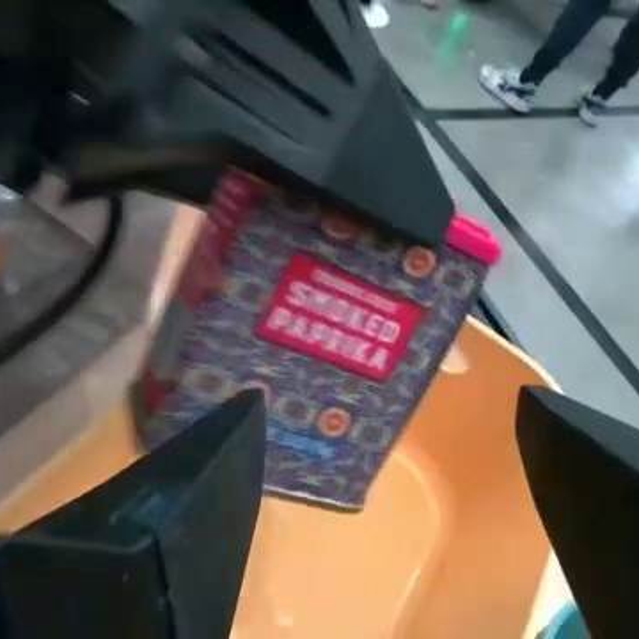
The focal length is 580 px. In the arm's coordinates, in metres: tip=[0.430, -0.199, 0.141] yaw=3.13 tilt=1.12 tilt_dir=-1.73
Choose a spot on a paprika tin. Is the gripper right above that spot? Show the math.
Paprika tin: at (320, 338)
Going straight down, the gripper lands at: (326, 514)
Offset right in the picture ~ -0.011 m
Offset up in the picture ~ 0.024 m
Picture right, in the arm's axes = (cos(yaw), sin(yaw)) = (cos(3.13), sin(3.13)) = (-1.000, 0.012)
Picture up, in the arm's axes = (-sin(yaw), cos(yaw)) = (-0.012, -1.000)
Move = offset right * picture right + offset up * picture up = -0.011 * (-1.000, 0.012) + 0.024 * (-0.012, -1.000) = (0.011, -0.024) m
Target = tip + move = (0.430, -0.199) + (0.011, -0.024) = (0.441, -0.223) m
Length of the move = sqrt(0.011**2 + (-0.024)**2) = 0.026 m
Lined up (within 0.02 m)? 0.026 >= 0.02, so no
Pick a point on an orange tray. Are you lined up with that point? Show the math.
Orange tray: at (442, 515)
Going straight down, the gripper lands at: (326, 514)
Offset right in the picture ~ 0.077 m
Offset up in the picture ~ 0.045 m
Picture right, in the arm's axes = (cos(yaw), sin(yaw)) = (cos(3.13), sin(3.13)) = (-1.000, 0.012)
Picture up, in the arm's axes = (-sin(yaw), cos(yaw)) = (-0.012, -1.000)
Move = offset right * picture right + offset up * picture up = 0.077 * (-1.000, 0.012) + 0.045 * (-0.012, -1.000) = (-0.078, -0.044) m
Target = tip + move = (0.430, -0.199) + (-0.078, -0.044) = (0.352, -0.243) m
Length of the move = sqrt((-0.078)**2 + (-0.044)**2) = 0.090 m
Lined up (within 0.02 m)? 0.090 >= 0.02, so no
